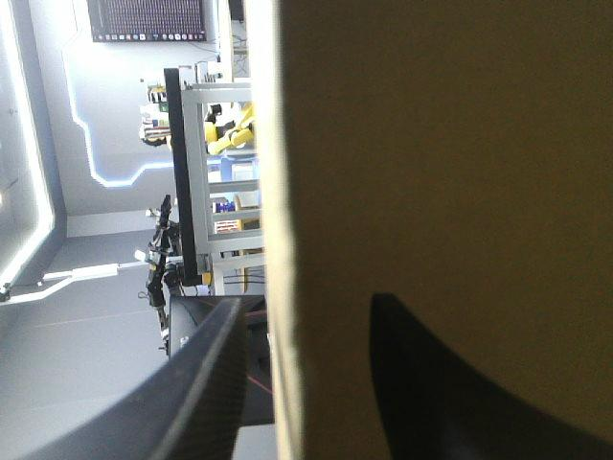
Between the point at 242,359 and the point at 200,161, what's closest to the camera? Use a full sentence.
Depth-wise, of the point at 242,359 and the point at 200,161, the nearer is the point at 242,359.
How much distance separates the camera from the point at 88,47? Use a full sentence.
The picture puts the point at 88,47 at a depth of 4.75 m.
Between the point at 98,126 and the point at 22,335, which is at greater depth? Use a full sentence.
Comparing how far the point at 98,126 and the point at 22,335 are from the camera, the farther is the point at 98,126.
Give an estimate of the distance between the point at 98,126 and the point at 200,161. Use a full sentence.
The 3D distance between the point at 98,126 and the point at 200,161 comes to 3.71 m.
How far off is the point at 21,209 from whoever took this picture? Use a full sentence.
The distance between the lens and the point at 21,209 is 4.63 m.
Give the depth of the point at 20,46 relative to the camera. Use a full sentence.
The picture puts the point at 20,46 at a depth of 4.43 m.
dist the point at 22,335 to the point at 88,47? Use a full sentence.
The direct distance between the point at 22,335 and the point at 88,47 works out to 2.78 m.
